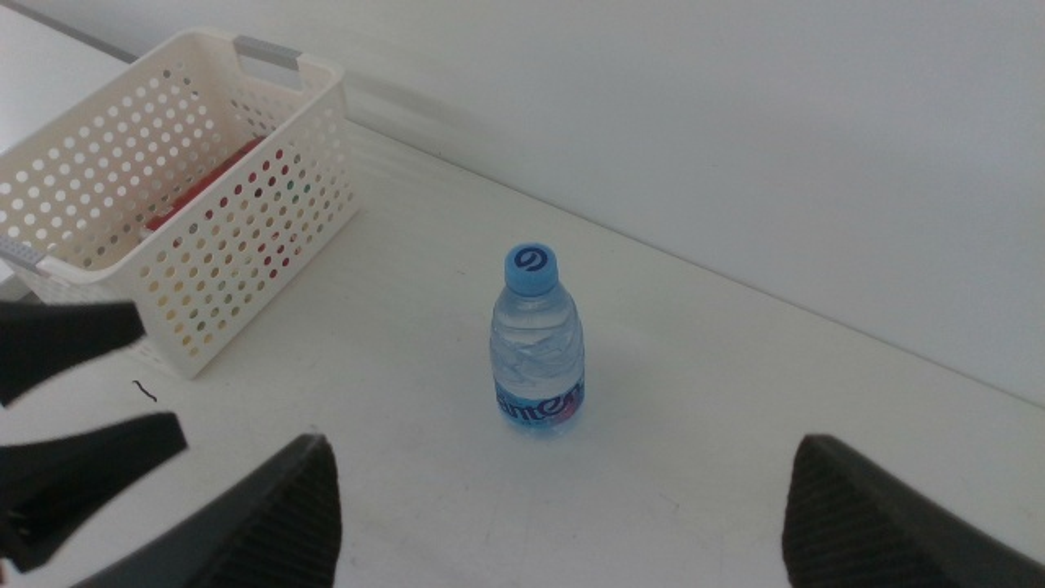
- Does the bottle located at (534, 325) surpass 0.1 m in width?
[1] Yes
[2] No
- 2
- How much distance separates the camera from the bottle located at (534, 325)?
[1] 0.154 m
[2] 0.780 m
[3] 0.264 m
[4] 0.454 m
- 4
